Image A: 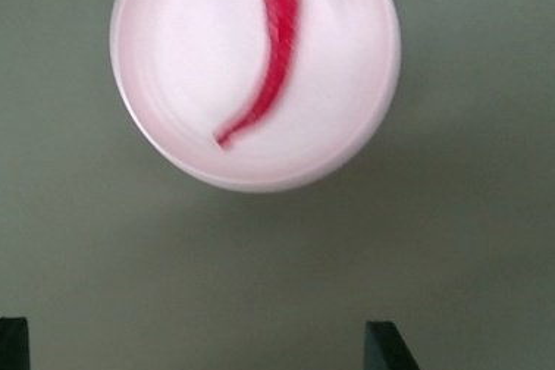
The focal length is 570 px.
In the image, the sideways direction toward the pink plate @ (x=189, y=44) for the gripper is left.
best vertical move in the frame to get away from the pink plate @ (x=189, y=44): down
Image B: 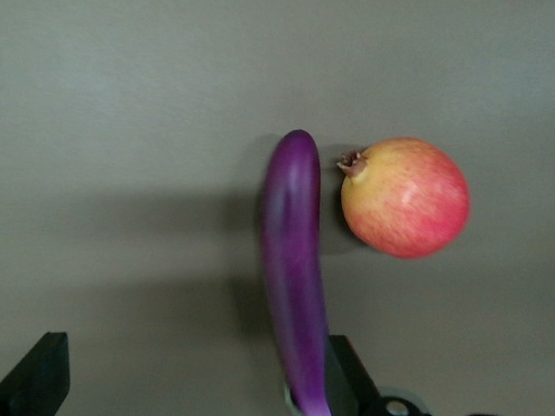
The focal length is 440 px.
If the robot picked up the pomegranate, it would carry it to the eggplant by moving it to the left in the frame.
